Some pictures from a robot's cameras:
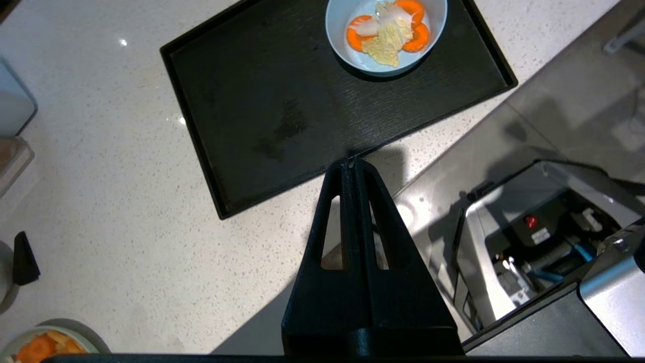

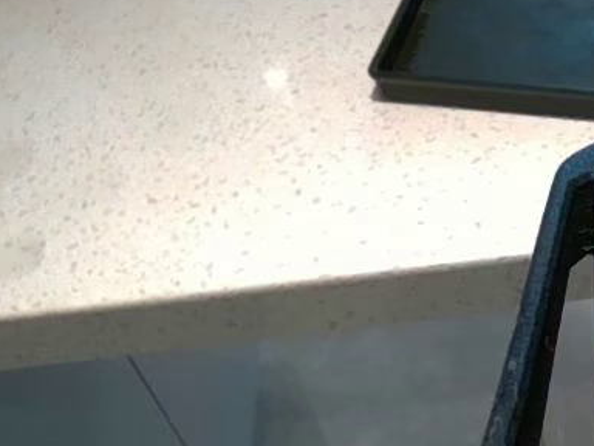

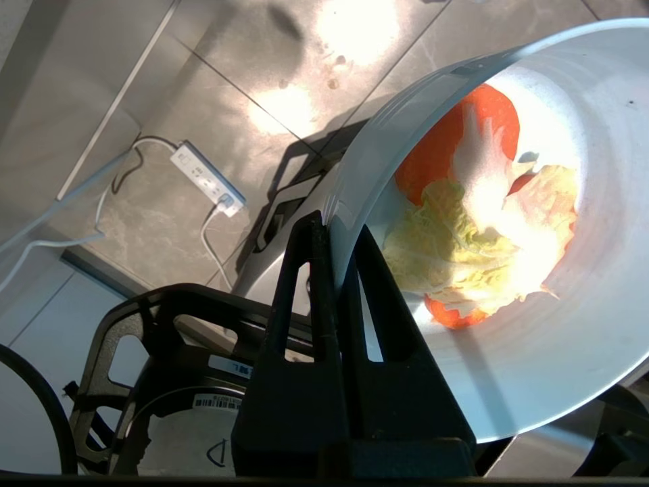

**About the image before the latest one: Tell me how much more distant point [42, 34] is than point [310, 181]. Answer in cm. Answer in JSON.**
{"estimate_cm": 11.6}

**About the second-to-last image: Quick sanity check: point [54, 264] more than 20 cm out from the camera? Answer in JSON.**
{"estimate": true}

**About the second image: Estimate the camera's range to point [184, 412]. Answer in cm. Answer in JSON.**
{"estimate_cm": 95.5}

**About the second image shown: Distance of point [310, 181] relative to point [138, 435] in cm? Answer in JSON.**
{"estimate_cm": 44.3}

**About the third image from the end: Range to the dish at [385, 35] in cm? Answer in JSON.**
{"estimate_cm": 34.3}

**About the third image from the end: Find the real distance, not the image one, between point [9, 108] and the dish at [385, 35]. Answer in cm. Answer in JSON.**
{"estimate_cm": 49.3}

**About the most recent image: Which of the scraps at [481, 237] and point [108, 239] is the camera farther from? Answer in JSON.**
{"estimate": "point [108, 239]"}

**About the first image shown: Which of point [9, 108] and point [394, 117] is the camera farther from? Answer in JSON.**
{"estimate": "point [9, 108]"}

